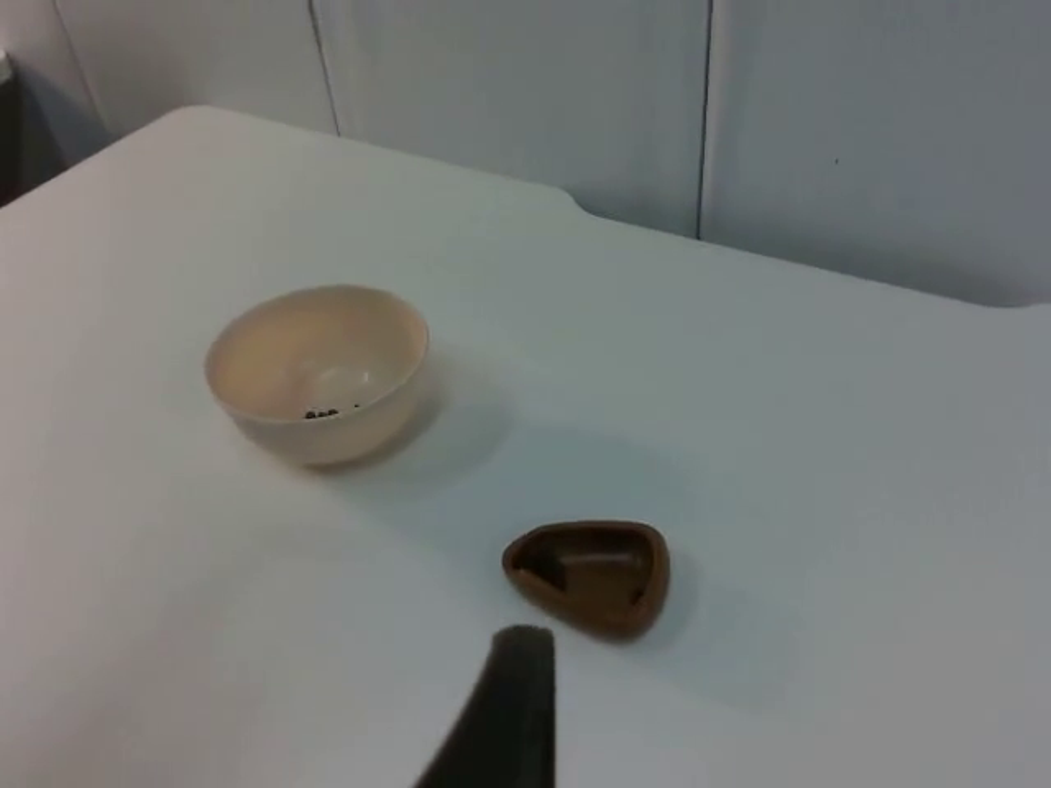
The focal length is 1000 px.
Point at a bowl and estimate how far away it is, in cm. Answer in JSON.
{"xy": [317, 371], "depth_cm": 72.0}
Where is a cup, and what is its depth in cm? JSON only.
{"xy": [588, 573], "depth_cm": 57.8}
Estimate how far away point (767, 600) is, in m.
0.561
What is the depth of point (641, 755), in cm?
49.6
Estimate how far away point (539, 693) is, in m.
0.098
